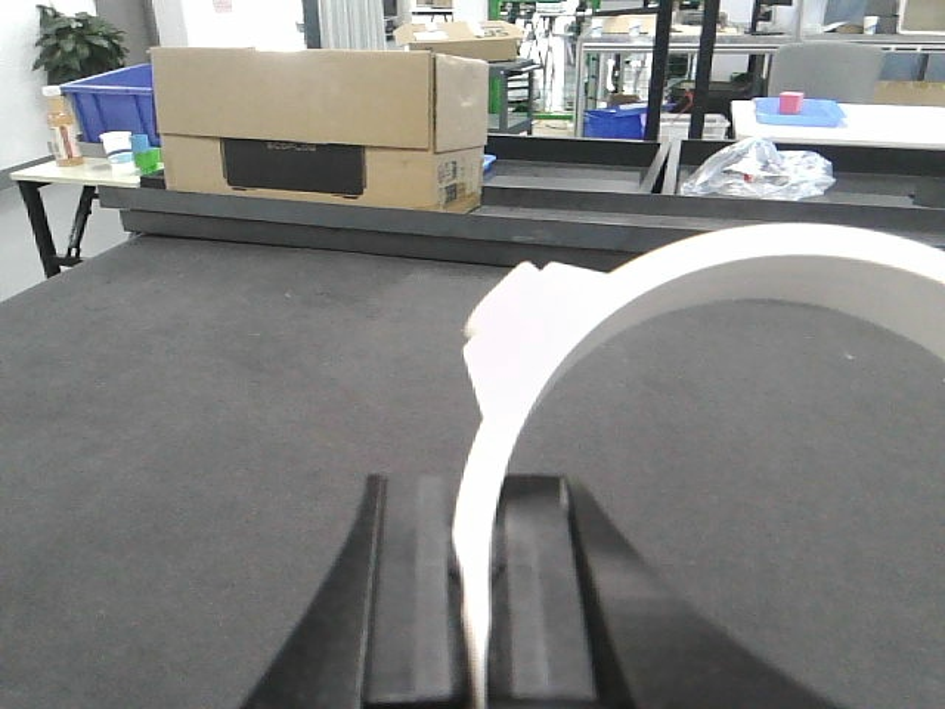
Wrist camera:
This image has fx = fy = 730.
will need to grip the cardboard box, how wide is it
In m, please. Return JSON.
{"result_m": 0.22}

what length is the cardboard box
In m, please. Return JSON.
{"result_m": 0.52}

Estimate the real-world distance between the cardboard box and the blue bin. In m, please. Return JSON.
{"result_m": 1.06}

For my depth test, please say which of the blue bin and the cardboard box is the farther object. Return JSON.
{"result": "blue bin"}

